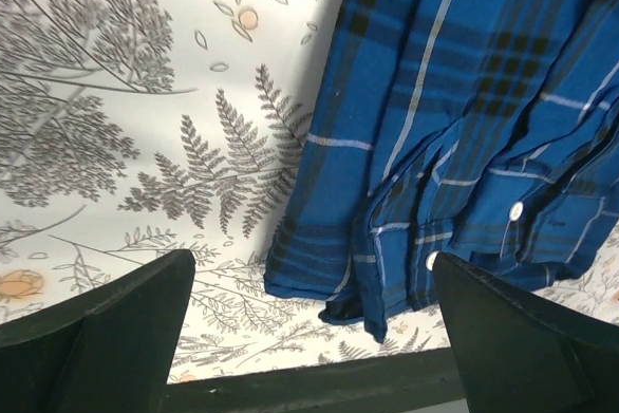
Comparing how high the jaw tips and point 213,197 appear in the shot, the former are lower.
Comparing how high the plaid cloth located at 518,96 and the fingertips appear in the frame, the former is higher.
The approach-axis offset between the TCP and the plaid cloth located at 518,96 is 9 centimetres.
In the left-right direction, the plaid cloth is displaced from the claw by 10 centimetres right.
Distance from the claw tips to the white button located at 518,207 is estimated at 17 centimetres.
